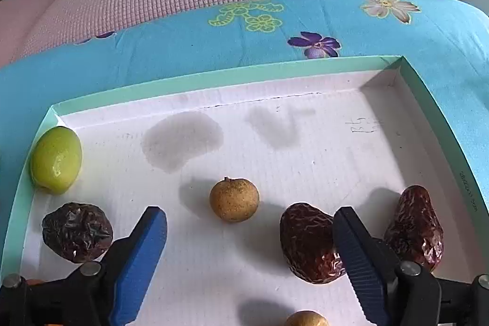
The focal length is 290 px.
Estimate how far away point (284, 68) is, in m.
0.197
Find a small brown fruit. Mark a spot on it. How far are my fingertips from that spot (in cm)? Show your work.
Where the fingertips would meet: at (250, 216), depth ≈ 12.9 cm
Small brown fruit: at (234, 198), depth ≈ 14.7 cm
Forward = object depth - fingertip depth = 14.7 - 12.9 = 1.8 cm
Right of the fingertips ≈ -0.8 cm
Down from the fingertips ≈ -0.4 cm
Distance = √(forward² + right² + down²) = √(1.8² + (-0.8)² + (-0.4)²) = 2.0 cm
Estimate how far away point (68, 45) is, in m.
0.302
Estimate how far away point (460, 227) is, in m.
0.136
